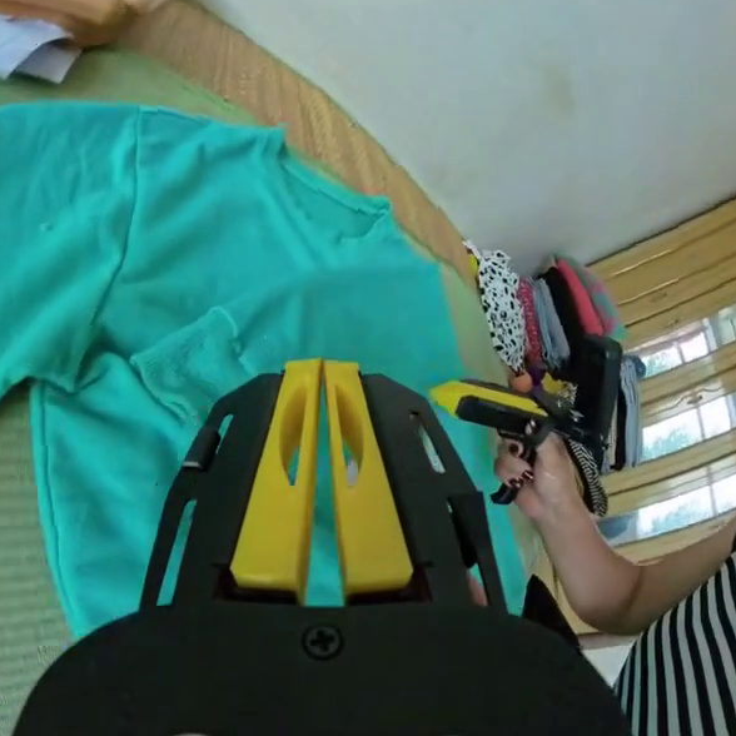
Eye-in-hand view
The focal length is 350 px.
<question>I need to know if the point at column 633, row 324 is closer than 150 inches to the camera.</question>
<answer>yep</answer>
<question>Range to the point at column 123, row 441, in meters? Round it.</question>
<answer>0.17 meters</answer>
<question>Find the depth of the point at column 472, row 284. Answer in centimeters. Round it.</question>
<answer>119 centimeters</answer>
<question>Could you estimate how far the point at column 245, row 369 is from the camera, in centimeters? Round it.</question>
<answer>28 centimeters</answer>
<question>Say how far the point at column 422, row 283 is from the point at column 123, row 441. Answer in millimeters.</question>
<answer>625 millimeters</answer>
